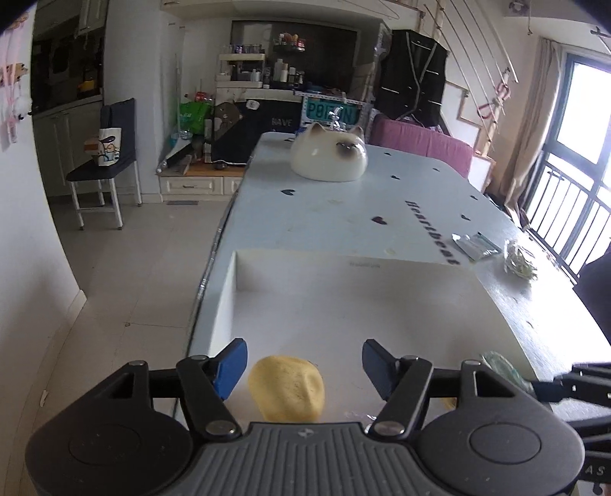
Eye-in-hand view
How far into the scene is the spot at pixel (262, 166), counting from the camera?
0.600 meters
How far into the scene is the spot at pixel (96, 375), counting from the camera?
0.873 meters
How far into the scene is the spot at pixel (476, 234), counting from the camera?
0.489 meters
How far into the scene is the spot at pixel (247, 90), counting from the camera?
1.559 meters
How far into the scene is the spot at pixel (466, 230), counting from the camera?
0.507 meters
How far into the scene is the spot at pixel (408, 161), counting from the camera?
0.836 meters
